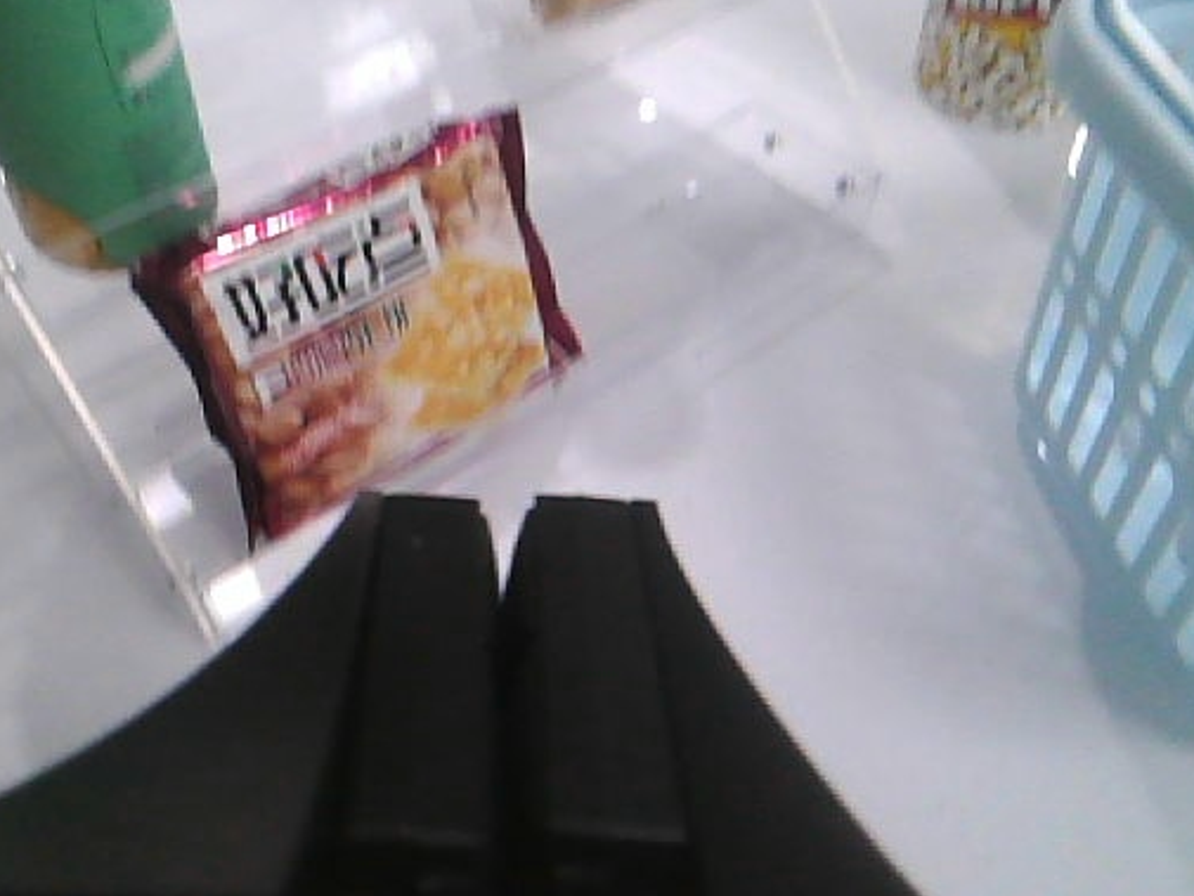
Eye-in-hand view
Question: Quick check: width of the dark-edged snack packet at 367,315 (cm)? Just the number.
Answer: 13.6

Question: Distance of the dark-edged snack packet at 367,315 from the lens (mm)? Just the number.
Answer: 389

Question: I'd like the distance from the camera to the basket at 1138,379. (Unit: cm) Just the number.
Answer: 35.7

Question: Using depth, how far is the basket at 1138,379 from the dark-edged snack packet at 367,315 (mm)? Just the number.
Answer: 243

